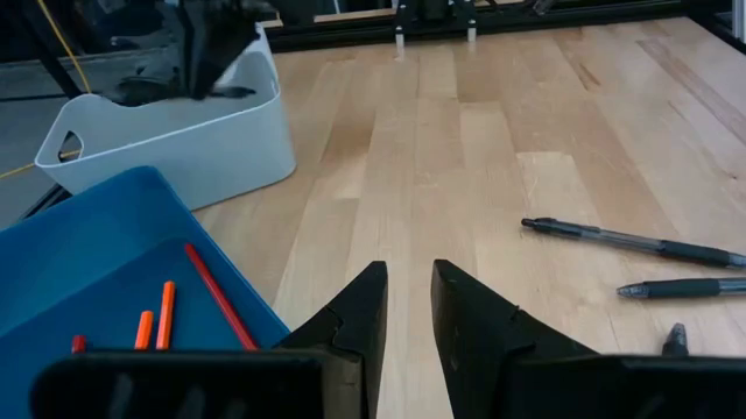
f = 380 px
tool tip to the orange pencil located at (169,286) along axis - 5.5 inches
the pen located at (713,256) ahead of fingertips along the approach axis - 4.7 inches
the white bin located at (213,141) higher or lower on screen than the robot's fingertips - higher
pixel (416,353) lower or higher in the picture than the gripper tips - lower
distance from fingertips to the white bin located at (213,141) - 10.0 inches
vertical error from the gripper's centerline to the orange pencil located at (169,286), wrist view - down 3.5 inches
